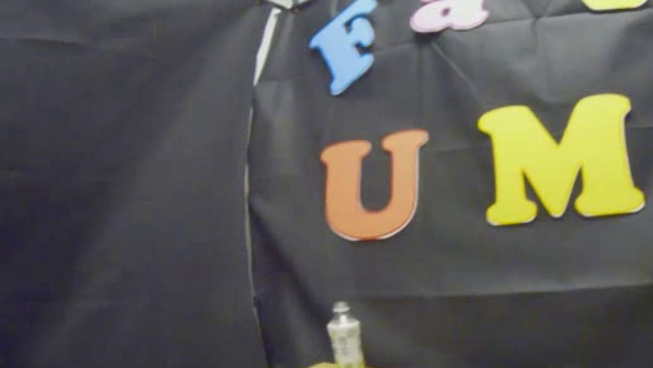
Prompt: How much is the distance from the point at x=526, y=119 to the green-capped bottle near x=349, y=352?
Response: approx 68.4cm

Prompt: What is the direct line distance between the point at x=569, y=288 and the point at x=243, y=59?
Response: Around 130.8cm.

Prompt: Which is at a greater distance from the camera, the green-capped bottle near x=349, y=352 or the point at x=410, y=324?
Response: The point at x=410, y=324, I'd say.

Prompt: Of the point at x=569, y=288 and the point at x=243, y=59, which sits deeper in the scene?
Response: The point at x=243, y=59, it's more distant.

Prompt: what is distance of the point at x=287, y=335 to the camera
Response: That's 112.7cm.

